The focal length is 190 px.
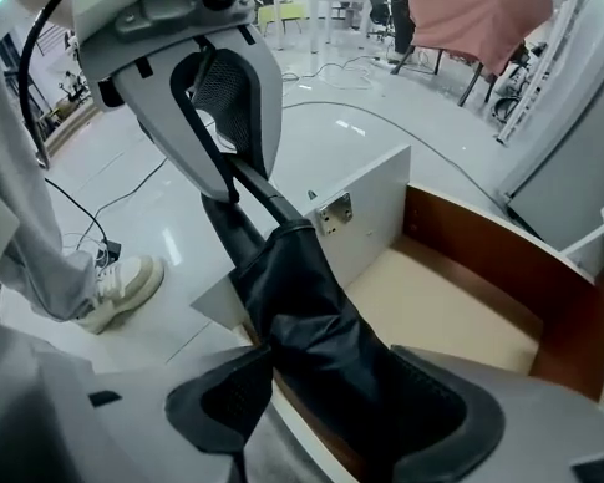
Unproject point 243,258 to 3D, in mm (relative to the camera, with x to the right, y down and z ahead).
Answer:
(-34, 10, 108)

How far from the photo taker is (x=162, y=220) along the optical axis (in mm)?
440

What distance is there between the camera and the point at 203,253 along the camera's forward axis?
1.243 feet

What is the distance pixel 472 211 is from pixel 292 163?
42.8cm

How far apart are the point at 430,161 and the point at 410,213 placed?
0.355m

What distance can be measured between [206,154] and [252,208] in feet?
1.110

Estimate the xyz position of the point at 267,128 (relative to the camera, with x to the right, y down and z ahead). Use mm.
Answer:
(-23, -71, 111)

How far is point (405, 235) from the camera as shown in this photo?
0.980ft

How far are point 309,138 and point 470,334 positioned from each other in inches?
23.78

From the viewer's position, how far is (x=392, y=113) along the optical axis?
0.613m

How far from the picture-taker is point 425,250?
0.265 meters

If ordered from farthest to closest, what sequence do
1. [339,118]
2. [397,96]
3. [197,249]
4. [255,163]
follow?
[397,96] > [339,118] > [197,249] > [255,163]

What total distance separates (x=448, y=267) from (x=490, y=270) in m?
0.061

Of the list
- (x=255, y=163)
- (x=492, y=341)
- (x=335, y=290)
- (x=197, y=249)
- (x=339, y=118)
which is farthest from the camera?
(x=339, y=118)

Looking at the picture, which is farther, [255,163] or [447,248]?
[447,248]

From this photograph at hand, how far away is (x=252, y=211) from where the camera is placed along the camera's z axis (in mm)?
424

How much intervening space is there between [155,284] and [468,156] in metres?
0.978

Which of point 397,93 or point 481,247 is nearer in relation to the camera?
point 481,247

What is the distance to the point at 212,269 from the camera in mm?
358

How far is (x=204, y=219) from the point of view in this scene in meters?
0.423

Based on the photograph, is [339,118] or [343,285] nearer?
[343,285]

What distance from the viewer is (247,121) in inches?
4.26

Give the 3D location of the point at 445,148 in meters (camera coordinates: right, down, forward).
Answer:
(0.476, -0.329, 0.499)
